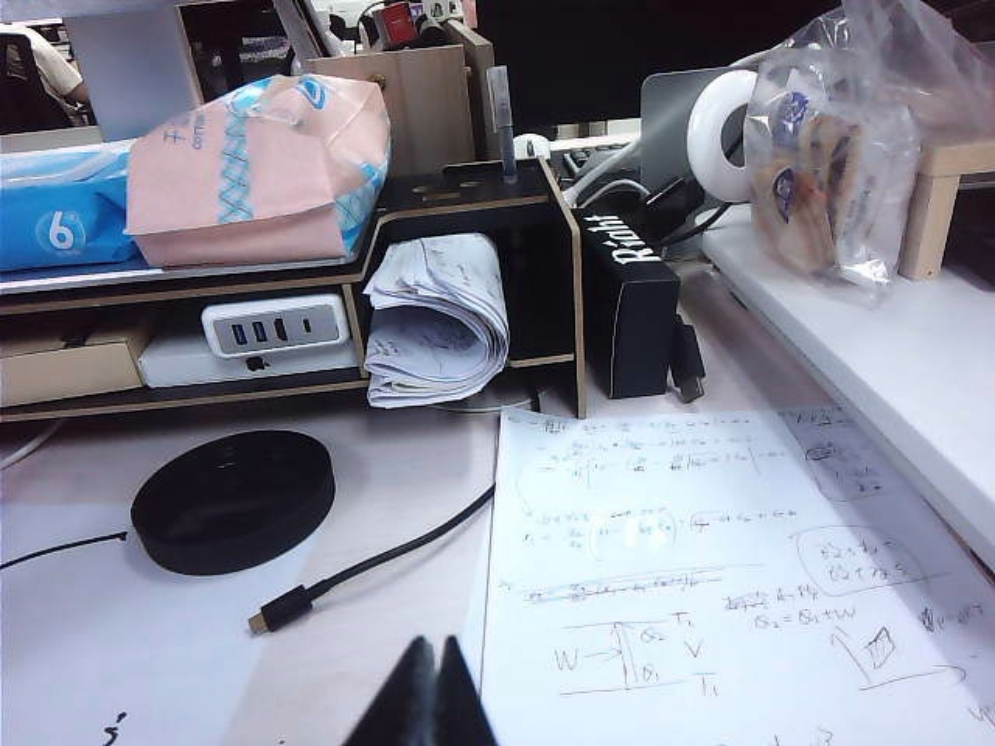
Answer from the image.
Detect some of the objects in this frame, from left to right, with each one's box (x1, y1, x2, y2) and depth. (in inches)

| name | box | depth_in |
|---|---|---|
| blue wipes package | [0, 143, 137, 272] | 14.6 |
| black desk organizer shelf | [0, 160, 586, 421] | 20.9 |
| pink tissue package | [126, 75, 390, 266] | 14.2 |
| black round disc | [131, 431, 334, 575] | 15.3 |
| white power strip | [201, 294, 350, 357] | 15.6 |
| black USB cable | [249, 485, 494, 634] | 12.0 |
| white paper with handwriting | [364, 233, 510, 407] | 15.9 |
| white paper with handwriting | [482, 409, 995, 746] | 12.1 |
| pen | [487, 65, 518, 183] | 19.3 |
| black box | [575, 210, 679, 398] | 16.3 |
| black USB cable | [670, 314, 706, 403] | 17.1 |
| white tape roll | [687, 70, 757, 202] | 19.5 |
| clear plastic bread bag | [743, 0, 995, 291] | 16.0 |

